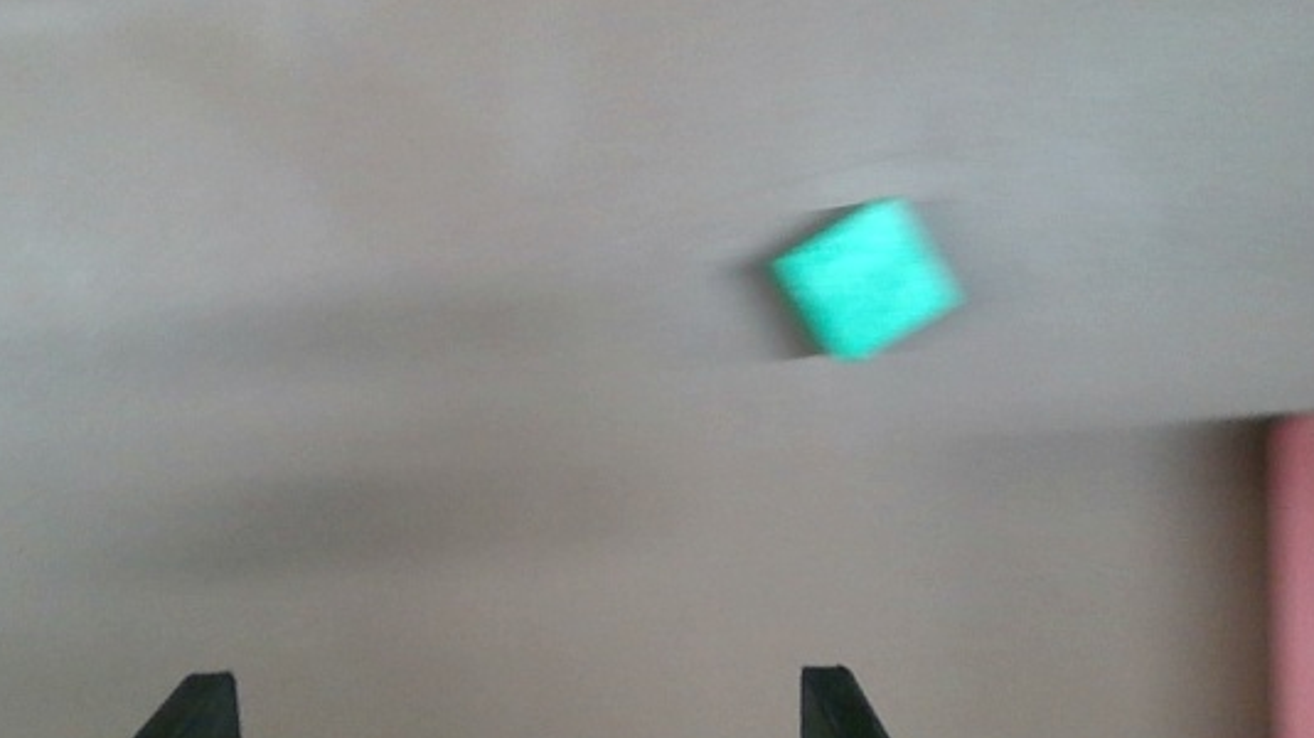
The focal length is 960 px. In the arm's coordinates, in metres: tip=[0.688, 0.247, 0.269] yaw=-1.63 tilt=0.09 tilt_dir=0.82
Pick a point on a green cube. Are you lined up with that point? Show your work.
Green cube: pixel (864, 281)
Going straight down, the gripper lands at: (596, 433)
Error right in the picture ~ 0.107 m
Error up in the picture ~ 0.067 m
Picture right, in the arm's axes = (cos(yaw), sin(yaw)) = (cos(-1.63), sin(-1.63)) = (-0.059, -0.998)
Picture up, in the arm's axes = (-sin(yaw), cos(yaw)) = (0.998, -0.059)
Move = error right * picture right + error up * picture up = 0.107 * (-0.059, -0.998) + 0.067 * (0.998, -0.059) = (0.061, -0.111) m
New position = tip + move = (0.688, 0.247) + (0.061, -0.111) = (0.749, 0.136) m
Length of the move = sqrt(0.061**2 + (-0.111)**2) = 0.127 m
Lined up (within 0.02 m)? 0.127 >= 0.02, so no
